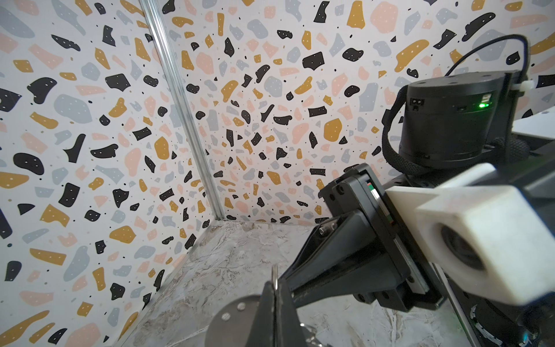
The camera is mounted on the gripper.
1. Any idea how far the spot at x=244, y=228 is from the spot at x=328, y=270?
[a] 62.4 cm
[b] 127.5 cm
[a]
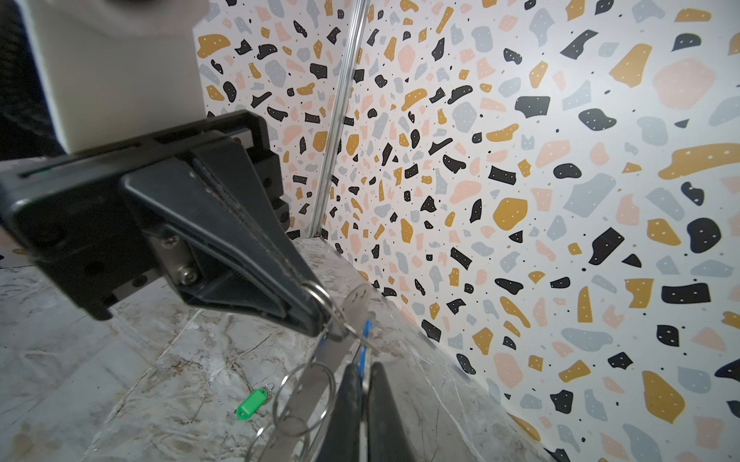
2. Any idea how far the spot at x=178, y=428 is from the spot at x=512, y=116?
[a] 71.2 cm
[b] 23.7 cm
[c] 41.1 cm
[a]
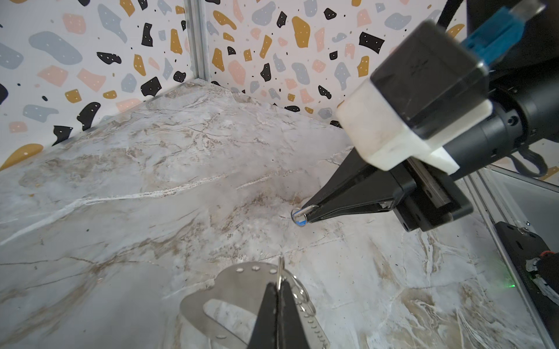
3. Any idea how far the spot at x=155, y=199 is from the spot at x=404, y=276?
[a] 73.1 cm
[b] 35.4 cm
[b]
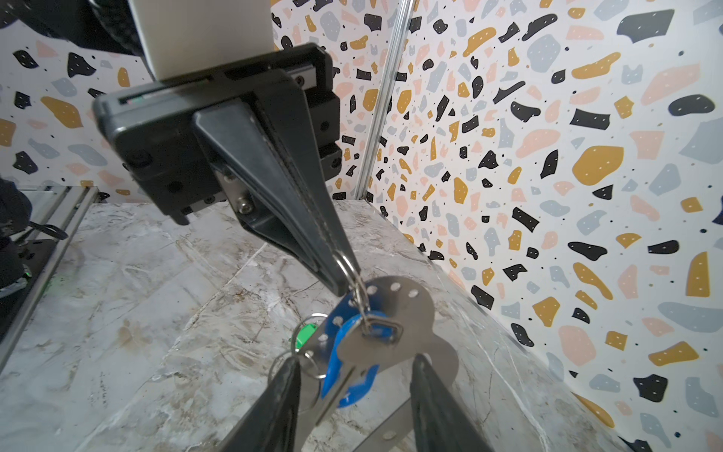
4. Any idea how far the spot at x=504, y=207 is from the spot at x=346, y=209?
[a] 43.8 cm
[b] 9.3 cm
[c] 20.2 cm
[a]
